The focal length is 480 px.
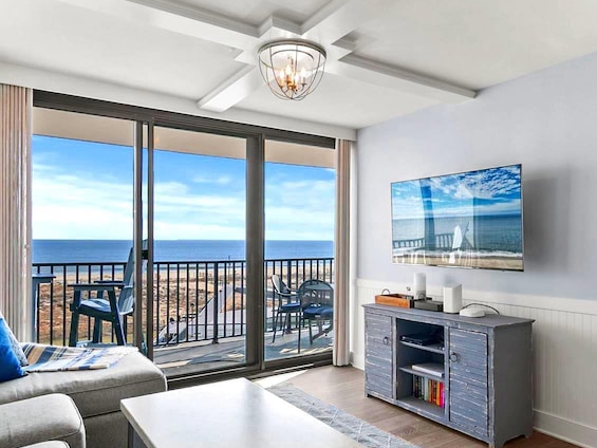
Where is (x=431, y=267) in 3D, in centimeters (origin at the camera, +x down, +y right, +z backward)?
(38, 114, -397)

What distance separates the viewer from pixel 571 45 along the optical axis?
108 inches

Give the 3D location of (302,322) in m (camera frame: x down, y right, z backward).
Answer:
(1.12, 0.07, -5.29)

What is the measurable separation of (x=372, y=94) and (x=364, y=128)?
3.65ft

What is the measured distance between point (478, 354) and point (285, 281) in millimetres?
3002

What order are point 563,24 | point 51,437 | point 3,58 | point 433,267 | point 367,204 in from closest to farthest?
1. point 51,437
2. point 563,24
3. point 3,58
4. point 433,267
5. point 367,204

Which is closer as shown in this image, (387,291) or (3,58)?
(3,58)

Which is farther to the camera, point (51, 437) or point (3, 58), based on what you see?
point (3, 58)

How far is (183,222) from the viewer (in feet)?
15.5

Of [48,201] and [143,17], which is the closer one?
[143,17]

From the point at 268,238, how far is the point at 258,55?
86.6 inches

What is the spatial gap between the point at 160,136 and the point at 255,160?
84cm

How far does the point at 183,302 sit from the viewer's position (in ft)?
17.5

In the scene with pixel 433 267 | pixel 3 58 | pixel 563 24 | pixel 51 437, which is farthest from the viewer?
pixel 433 267

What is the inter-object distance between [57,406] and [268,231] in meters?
2.62

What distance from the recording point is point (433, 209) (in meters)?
3.67

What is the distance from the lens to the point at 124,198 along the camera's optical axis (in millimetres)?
3985

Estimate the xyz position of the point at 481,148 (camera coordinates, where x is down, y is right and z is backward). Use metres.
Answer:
(-0.56, 1.39, -3.54)

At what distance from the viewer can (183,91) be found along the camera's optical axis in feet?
12.5

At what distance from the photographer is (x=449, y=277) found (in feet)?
12.4

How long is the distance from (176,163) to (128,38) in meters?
1.89

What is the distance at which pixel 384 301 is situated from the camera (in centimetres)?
385

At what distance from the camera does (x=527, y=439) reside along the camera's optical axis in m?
2.89
